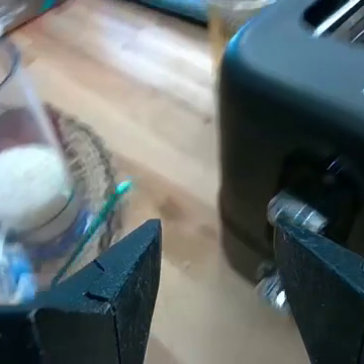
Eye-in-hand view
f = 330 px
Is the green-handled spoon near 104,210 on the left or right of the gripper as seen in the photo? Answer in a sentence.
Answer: To grasp the green-handled spoon near 104,210, the jaws have to slide left.
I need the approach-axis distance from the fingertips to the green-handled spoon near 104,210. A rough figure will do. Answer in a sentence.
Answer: The approach-axis offset between the TCP and the green-handled spoon near 104,210 is 161 millimetres.
